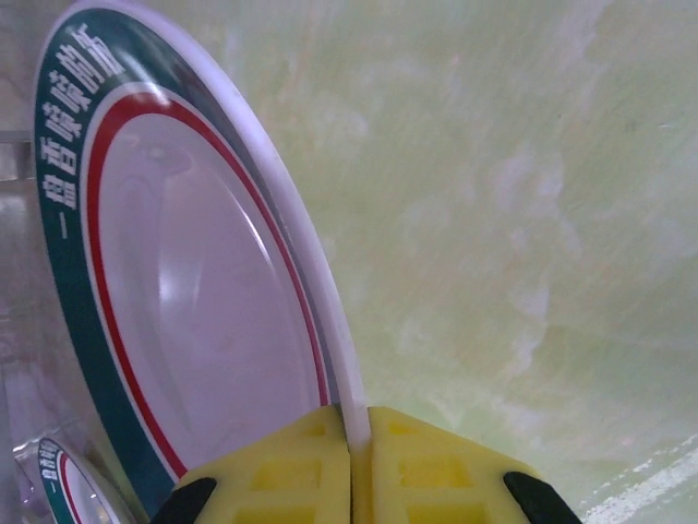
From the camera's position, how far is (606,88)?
0.072m

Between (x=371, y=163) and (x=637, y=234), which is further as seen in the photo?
(x=371, y=163)

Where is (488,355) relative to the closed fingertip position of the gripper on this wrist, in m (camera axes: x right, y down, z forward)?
(0.030, -0.015, 0.006)

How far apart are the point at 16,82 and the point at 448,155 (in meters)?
0.242

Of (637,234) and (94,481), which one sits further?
(94,481)

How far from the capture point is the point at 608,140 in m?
0.074

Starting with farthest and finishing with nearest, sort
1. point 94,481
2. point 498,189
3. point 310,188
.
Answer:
point 94,481, point 310,188, point 498,189

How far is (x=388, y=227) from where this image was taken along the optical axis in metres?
0.106

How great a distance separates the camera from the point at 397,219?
10.4 centimetres

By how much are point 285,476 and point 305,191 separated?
0.073 meters

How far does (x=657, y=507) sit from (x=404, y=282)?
2.73 inches

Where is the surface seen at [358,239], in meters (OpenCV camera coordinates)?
(0.002, -0.006, 0.112)

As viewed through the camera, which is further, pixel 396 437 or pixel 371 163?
pixel 371 163

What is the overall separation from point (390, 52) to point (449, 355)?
72 millimetres

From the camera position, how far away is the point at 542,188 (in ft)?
0.270

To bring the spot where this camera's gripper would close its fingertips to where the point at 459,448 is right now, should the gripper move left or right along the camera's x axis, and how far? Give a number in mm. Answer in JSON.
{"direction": "right", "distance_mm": 16}

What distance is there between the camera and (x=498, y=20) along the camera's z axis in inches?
3.11

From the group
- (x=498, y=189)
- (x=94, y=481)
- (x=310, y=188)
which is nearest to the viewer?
(x=498, y=189)

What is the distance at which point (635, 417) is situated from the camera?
3.26 inches

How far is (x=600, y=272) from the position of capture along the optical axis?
3.14 inches

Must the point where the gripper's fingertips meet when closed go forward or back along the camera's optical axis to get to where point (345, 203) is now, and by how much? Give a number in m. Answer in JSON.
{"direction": "forward", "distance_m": 0.019}

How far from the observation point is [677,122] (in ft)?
0.222

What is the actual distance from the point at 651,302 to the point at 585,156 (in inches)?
1.15

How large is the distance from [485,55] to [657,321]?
0.059 metres

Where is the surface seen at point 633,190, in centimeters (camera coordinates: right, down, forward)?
(4.9, -1.3, 7.3)

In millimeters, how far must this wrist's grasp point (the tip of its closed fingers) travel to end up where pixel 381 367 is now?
28

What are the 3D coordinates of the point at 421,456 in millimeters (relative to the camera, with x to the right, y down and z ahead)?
(12, 33, 71)
